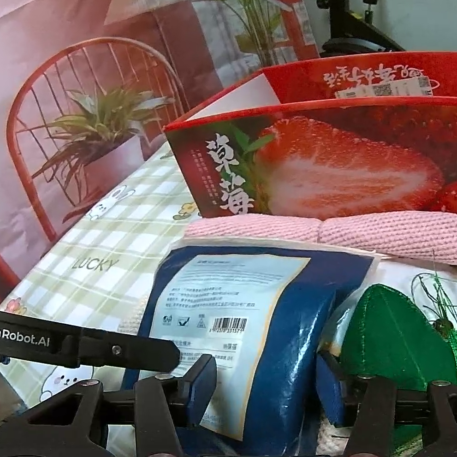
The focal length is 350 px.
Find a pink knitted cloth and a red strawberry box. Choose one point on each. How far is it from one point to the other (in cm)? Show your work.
Pink knitted cloth: pixel (445, 238), depth ≈ 21.5 cm
Red strawberry box: pixel (345, 135), depth ≈ 23.1 cm
Offset in the image plane ≈ 10.1 cm
Depth offset = 23.1 − 21.5 = 1.6 cm
Straight-line distance = √(offset in the image plane² + depth offset²) = √(10.1² + 1.6²) = 10.2 cm
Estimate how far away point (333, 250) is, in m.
0.253
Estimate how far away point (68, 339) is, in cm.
13.2
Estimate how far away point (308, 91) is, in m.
0.425
